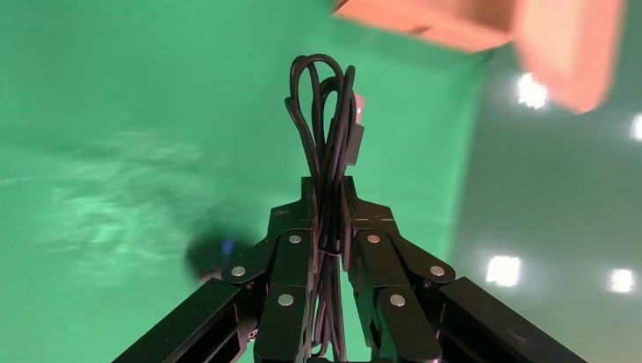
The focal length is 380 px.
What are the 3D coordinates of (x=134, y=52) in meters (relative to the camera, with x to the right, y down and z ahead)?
(-0.159, -0.110, 0.321)

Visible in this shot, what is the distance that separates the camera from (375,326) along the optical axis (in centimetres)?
9.1

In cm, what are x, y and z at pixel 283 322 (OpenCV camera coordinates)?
(-0.8, 3.0, 8.1)

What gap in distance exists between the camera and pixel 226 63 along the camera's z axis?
1.144ft

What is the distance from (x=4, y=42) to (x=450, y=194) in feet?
1.457

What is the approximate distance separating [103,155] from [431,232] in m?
0.345

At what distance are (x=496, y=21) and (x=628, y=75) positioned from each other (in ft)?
0.815

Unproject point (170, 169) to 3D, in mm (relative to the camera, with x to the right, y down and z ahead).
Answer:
(-136, -11, 340)

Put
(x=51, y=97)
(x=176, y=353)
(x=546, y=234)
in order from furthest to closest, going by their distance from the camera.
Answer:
(x=546, y=234) → (x=51, y=97) → (x=176, y=353)

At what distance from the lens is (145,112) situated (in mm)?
328

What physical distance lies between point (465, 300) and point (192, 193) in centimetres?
29.9

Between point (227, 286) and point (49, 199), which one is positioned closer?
point (227, 286)

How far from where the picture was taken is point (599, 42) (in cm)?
50.3

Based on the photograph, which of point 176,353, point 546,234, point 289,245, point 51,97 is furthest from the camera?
point 546,234

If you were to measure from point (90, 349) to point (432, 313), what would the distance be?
343 millimetres

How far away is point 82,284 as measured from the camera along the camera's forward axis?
32.0cm

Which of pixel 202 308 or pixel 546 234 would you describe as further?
pixel 546 234

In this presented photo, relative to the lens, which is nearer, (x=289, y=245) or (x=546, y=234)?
(x=289, y=245)

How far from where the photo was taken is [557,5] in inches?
17.99

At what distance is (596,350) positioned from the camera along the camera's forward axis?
1.827ft

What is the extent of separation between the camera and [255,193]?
0.369 meters

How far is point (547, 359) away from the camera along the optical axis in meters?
0.075

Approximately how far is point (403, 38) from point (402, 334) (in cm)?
38.4
